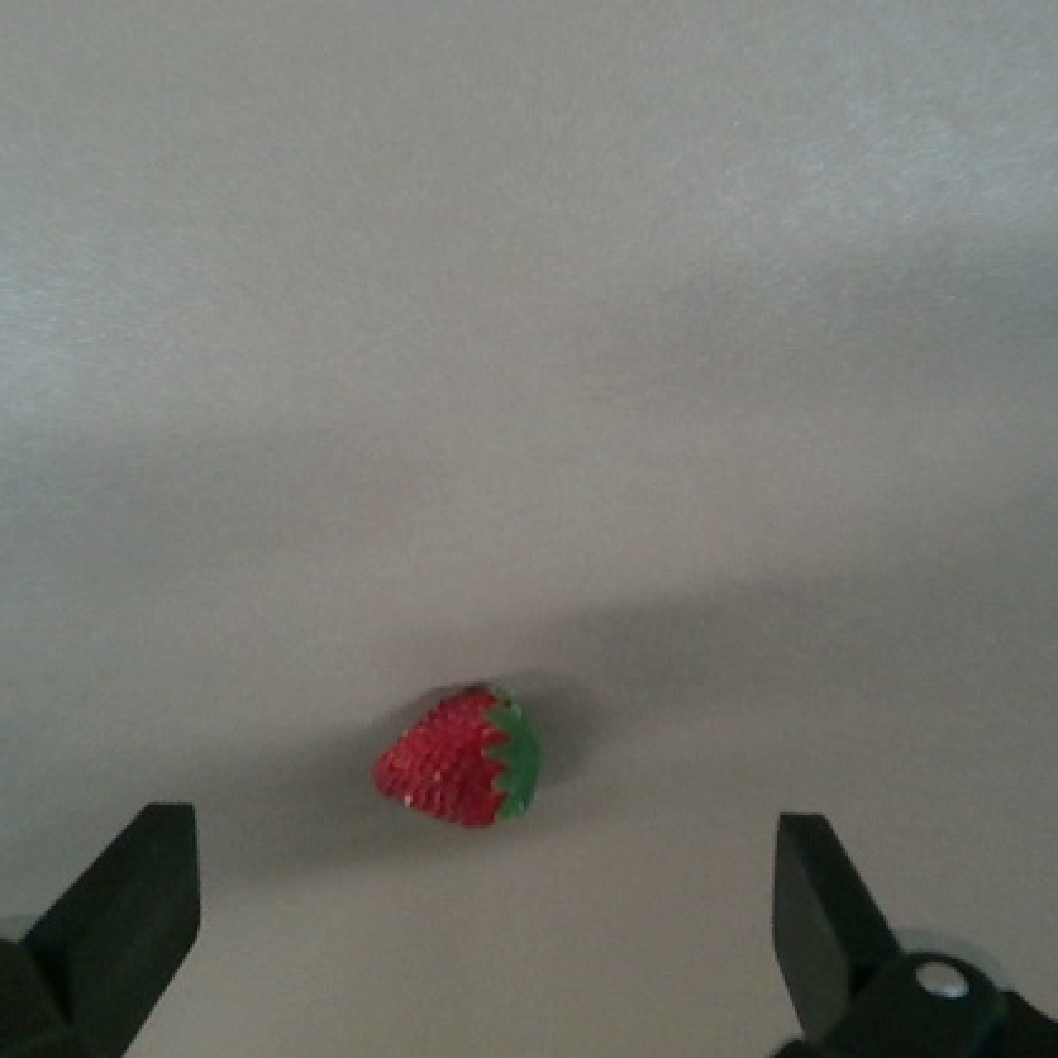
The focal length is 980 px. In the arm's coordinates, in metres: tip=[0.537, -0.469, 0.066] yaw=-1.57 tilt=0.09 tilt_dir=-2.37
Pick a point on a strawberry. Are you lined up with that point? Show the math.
Strawberry: at (459, 758)
Going straight down, the gripper lands at: (488, 754)
Error right in the image ≈ -0.006 m
Error up in the image ≈ 0.000 m
Image right, in the arm's axes = (cos(yaw), sin(yaw)) = (cos(-1.57), sin(-1.57)) = (0.001, -1.000)
Image up, in the arm's axes = (-sin(yaw), cos(yaw)) = (1.000, 0.001)
Move = error right × image right + error up × image up = -0.006 × (0.001, -1.000) + 0.000 × (1.000, 0.001) = (0.000, 0.006) m
Target = tip + move = (0.537, -0.469) + (0.000, 0.006) = (0.537, -0.463) m
Distance to move = √(0.000² + 0.006²) = 0.006 m
Lined up (within 0.02 m)? 0.006 < 0.02, so yes
